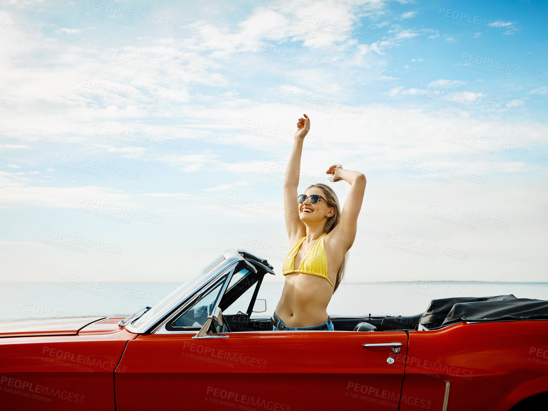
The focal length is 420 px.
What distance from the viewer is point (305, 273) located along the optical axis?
3.19 m

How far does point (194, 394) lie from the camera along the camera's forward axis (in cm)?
241

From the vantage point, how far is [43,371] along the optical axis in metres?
2.42

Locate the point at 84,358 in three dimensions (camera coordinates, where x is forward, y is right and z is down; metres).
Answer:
(2.46, -1.13, 0.91)

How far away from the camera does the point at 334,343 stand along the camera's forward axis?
97.7 inches

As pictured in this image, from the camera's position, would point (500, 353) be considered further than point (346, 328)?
No

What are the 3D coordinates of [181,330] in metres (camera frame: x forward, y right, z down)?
(2.64, -0.59, 0.80)

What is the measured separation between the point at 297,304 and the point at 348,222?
2.42 ft

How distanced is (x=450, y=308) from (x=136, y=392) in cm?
231

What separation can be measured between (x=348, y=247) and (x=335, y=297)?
1544cm

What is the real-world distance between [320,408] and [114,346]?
4.18 ft

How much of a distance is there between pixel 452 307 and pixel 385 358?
0.83 meters

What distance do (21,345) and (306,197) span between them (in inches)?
88.7

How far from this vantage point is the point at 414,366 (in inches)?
95.4

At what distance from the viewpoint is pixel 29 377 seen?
2.42 m

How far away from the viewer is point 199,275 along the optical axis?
2.86 meters

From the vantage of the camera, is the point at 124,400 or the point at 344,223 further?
the point at 344,223

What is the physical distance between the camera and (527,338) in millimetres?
2497

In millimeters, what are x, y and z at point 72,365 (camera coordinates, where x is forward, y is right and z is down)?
(2437, -1186, 941)

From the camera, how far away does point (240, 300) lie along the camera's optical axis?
358 cm

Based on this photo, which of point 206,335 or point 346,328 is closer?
point 206,335
